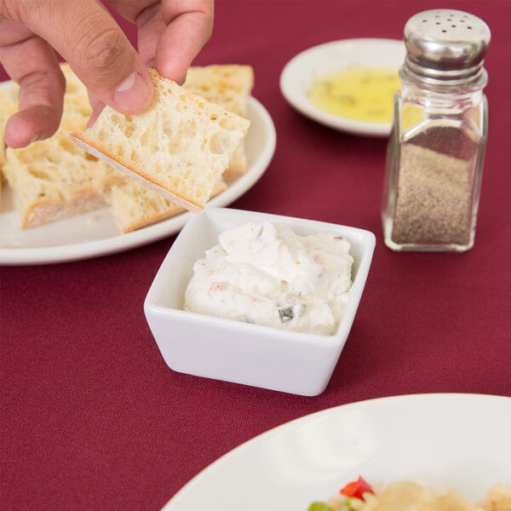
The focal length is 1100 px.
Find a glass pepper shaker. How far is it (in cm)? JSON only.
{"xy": [438, 134], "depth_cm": 45.6}
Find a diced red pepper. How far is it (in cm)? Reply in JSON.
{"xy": [357, 488], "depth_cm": 35.1}
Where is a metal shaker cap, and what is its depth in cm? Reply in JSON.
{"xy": [445, 44], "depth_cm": 42.9}
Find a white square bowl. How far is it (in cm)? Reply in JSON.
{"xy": [241, 337], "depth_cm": 38.1}
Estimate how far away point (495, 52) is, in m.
0.64
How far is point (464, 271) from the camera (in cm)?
46.5
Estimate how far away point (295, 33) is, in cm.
67.0
